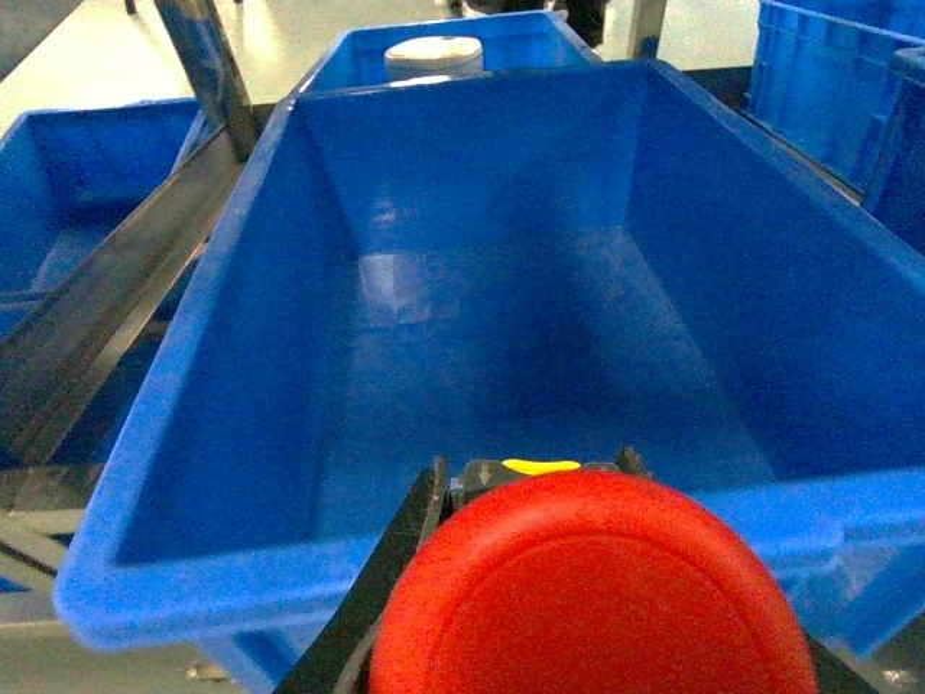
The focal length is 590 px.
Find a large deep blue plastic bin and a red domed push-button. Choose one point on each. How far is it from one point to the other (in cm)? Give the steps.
Large deep blue plastic bin: at (188, 433), depth ≈ 23.8 cm
Red domed push-button: at (593, 584), depth ≈ 5.8 cm
Difference across the image ≈ 12.8 cm
Depth difference = 23.8 − 5.8 = 18.0 cm
Distance = √(difference across the image² + depth difference²) = √(12.8² + 18.0²) = 22.1 cm
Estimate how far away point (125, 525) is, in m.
0.19
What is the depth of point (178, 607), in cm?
16.5
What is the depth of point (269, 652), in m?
0.21
